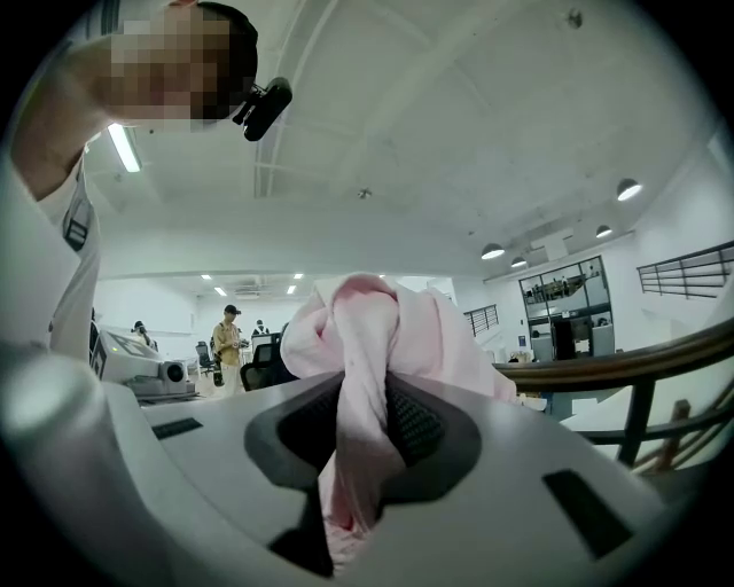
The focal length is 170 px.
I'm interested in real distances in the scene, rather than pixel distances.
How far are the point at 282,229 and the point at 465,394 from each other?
9.480ft

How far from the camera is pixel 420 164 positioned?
226.5cm

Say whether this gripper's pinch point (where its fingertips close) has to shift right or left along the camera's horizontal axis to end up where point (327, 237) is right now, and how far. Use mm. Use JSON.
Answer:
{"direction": "left", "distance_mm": 683}

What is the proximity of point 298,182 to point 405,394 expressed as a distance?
3.052 metres

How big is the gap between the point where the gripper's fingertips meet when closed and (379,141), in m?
2.696

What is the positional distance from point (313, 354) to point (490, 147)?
3322 millimetres

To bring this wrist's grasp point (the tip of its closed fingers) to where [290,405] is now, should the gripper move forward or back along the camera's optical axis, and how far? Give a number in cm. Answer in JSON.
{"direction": "back", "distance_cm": 4.5}

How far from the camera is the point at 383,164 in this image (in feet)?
7.418

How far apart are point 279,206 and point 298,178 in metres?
0.547

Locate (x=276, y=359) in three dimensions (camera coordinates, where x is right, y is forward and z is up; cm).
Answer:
(-63.6, 106.1, -49.3)

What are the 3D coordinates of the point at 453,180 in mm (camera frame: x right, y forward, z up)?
(1477, 2527, 1882)

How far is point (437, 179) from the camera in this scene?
8.275ft

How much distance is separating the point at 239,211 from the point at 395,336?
3.043 metres

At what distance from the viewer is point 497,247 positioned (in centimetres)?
287.3

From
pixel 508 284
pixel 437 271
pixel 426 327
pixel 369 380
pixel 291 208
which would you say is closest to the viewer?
pixel 369 380

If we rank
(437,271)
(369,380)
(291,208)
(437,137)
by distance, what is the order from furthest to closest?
(437,271)
(291,208)
(437,137)
(369,380)

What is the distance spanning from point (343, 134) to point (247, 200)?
1.727m

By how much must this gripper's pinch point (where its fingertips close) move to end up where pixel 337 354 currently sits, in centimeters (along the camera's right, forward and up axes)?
(-1.4, 0.2, 0.9)

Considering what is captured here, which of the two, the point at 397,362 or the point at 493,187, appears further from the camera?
the point at 493,187

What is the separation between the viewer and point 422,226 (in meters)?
3.785

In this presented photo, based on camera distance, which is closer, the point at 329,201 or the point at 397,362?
the point at 397,362

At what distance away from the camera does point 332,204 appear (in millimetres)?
2841

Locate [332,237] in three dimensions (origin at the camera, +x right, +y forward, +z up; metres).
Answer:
(-0.620, 2.810, 0.859)

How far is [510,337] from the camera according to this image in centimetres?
496.4

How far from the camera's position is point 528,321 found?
15.281 ft

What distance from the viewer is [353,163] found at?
2.186 m

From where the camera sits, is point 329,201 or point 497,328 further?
point 497,328
